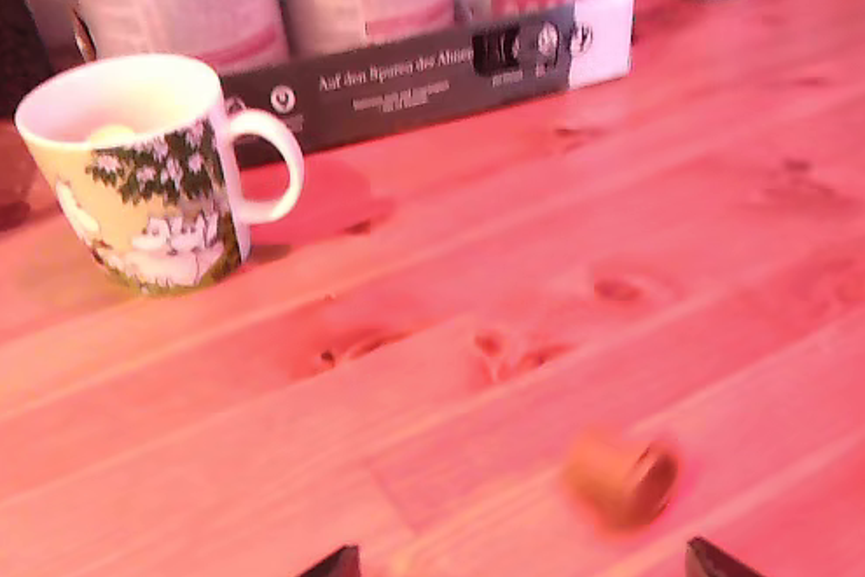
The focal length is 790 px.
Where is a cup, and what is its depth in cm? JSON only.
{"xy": [142, 172], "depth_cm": 31.6}
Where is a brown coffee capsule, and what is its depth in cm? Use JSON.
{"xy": [622, 476], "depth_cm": 28.4}
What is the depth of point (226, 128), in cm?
33.8
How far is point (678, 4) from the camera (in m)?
0.594
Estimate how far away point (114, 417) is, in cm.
31.2
